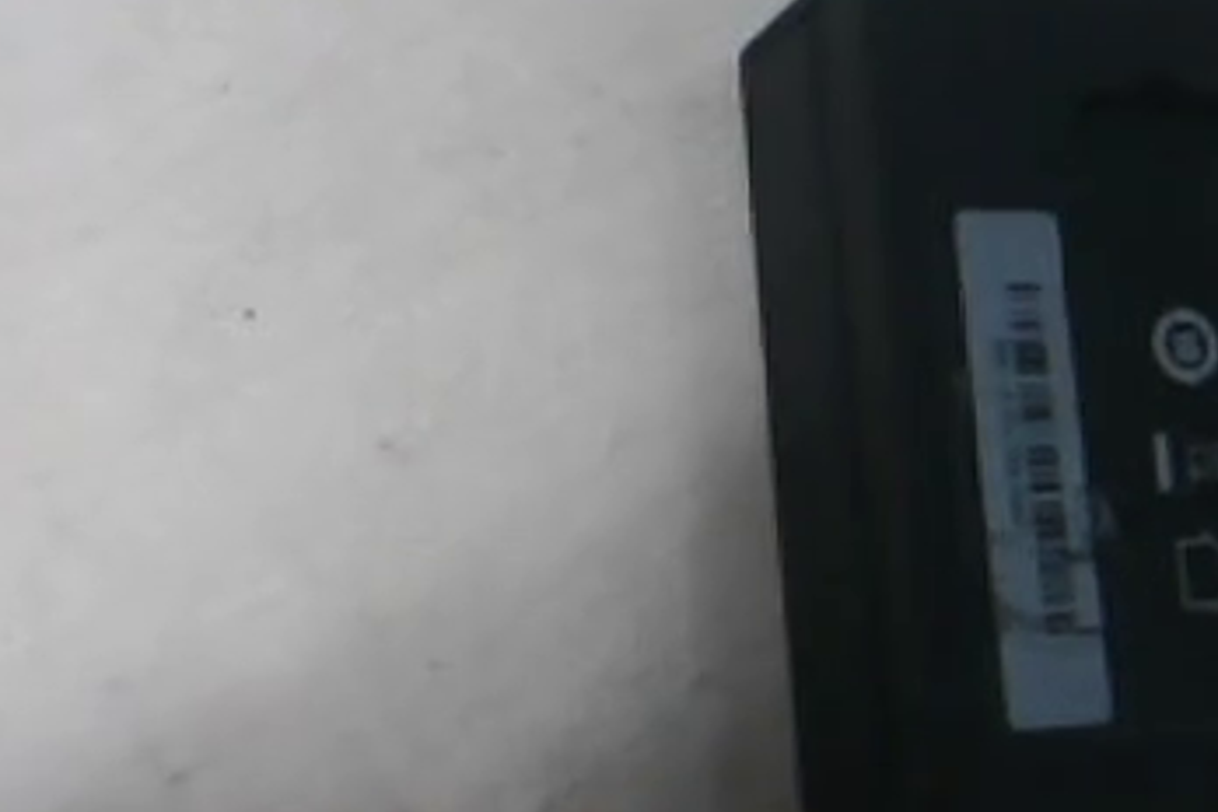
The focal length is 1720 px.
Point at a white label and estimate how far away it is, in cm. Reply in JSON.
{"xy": [1058, 684], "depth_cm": 12.9}
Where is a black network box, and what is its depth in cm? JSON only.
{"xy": [1149, 726], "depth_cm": 13.1}
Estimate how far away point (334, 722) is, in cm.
13.9
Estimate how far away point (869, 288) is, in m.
0.13
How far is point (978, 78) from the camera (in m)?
0.13
